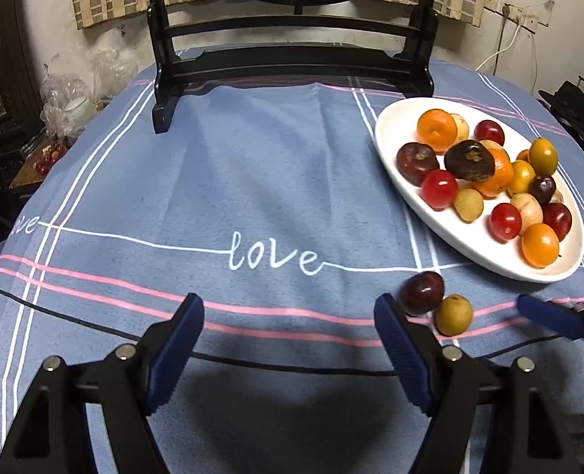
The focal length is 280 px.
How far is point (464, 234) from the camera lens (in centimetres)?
19.6

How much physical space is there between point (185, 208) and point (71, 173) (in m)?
0.15

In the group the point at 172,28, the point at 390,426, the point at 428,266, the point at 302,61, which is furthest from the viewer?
the point at 302,61

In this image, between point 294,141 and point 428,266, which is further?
point 294,141

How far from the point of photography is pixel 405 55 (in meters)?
0.32

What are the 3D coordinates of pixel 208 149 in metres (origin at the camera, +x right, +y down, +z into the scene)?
(-0.079, -0.082, 0.246)

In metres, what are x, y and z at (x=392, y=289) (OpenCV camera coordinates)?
(0.067, 0.036, 0.177)

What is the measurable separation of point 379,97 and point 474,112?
0.14m

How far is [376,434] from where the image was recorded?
12.2cm

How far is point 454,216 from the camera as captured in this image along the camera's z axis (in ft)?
0.68

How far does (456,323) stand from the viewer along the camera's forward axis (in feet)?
0.47

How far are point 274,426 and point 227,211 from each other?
151 mm

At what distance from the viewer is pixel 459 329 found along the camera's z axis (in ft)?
0.47

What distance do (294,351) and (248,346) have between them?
27 mm

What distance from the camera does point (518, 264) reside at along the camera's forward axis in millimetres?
176

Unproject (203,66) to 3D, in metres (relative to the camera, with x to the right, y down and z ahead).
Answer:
(-0.114, -0.219, 0.298)

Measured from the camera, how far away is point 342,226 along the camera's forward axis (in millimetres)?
202

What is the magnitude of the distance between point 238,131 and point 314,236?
0.14 m

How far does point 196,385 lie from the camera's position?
0.14 metres

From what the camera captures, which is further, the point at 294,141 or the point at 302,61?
the point at 302,61

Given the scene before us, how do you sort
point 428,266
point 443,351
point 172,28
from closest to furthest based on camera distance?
point 443,351 < point 428,266 < point 172,28

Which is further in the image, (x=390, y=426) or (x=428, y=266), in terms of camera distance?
(x=428, y=266)

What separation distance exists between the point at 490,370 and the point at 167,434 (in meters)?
0.15
